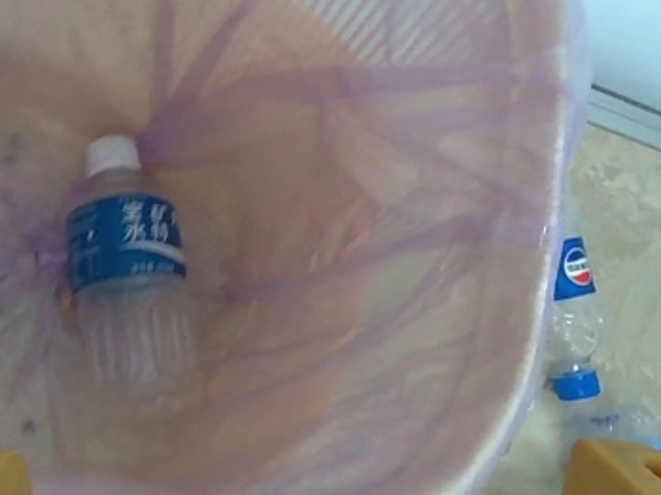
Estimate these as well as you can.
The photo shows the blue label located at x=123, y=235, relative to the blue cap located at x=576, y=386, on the left.
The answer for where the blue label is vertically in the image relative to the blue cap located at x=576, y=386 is up.
